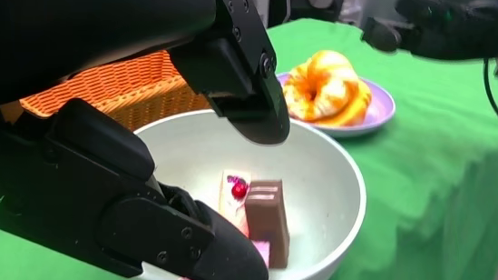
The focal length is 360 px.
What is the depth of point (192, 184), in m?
0.348
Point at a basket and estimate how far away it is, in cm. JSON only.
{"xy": [138, 91], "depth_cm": 40.8}
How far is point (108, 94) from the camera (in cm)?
55.0
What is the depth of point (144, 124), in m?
0.450
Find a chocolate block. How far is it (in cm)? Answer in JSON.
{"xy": [265, 202], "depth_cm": 26.3}
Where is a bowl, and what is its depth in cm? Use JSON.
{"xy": [192, 145], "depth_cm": 35.2}
